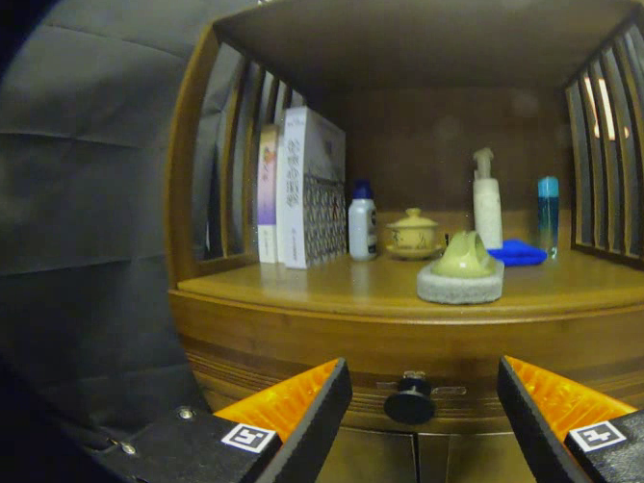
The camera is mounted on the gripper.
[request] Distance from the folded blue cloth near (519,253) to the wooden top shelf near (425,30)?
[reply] 0.373 meters
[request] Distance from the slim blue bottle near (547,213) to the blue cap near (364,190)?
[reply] 0.286 meters
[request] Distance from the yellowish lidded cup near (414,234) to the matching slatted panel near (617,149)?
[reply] 0.324 meters
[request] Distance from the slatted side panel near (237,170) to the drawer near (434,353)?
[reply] 0.375 meters
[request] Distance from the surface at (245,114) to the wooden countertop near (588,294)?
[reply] 0.495 meters
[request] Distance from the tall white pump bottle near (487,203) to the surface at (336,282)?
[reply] 0.275 meters
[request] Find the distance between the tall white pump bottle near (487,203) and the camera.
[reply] 0.425 meters
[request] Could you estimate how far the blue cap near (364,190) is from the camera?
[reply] 0.464 meters
